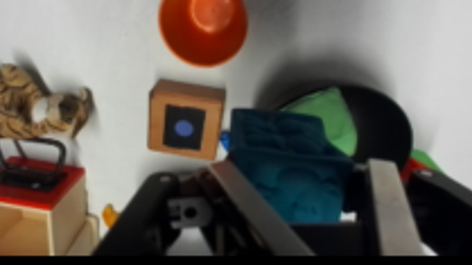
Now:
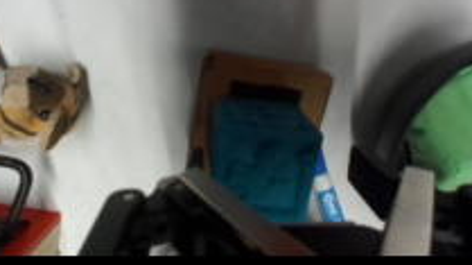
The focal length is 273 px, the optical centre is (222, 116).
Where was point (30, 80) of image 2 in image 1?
[59, 104]
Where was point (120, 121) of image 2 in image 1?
[113, 118]
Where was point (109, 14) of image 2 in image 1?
[100, 60]
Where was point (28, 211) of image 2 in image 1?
[66, 167]
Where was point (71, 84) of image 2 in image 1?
[82, 102]
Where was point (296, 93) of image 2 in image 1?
[202, 111]
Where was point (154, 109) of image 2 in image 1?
[131, 112]
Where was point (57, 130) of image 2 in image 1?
[76, 128]
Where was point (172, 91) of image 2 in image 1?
[141, 102]
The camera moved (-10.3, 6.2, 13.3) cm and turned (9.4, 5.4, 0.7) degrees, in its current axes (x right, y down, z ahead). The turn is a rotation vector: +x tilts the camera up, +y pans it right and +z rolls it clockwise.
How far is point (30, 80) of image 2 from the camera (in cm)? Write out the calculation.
In image 1: (59, 104)
Lens distortion: small
Corrected for the turn = (59, 104) rotated by (-9.4, -5.4, -0.7) degrees = (21, 152)
Parallax in y = 152 − 80 = 72 px
Pixels from centre = 152 − 116 = 36 px
Depth = (focal length × move down − pixels from centre × move ahead) / parallax = (273 × 6.2 − 36 × 13.3) / 72 = (1692.6 − 478.8) / 72 = 1213.8 / 72 = 16.9 cm
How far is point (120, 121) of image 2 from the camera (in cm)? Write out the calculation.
In image 1: (113, 118)
Lens distortion: small
Corrected for the turn = (113, 118) rotated by (-9.4, -5.4, -0.7) degrees = (80, 166)
Parallax in y = 166 − 121 = 45 px
Pixels from centre = 166 − 116 = 50 px
Depth = (focal length × move down − pixels from centre × move ahead) / parallax = (273 × 6.2 − 50 × 13.3) / 45 = (1692.6 − 665) / 45 = 1027.6 / 45 = 22.8 cm
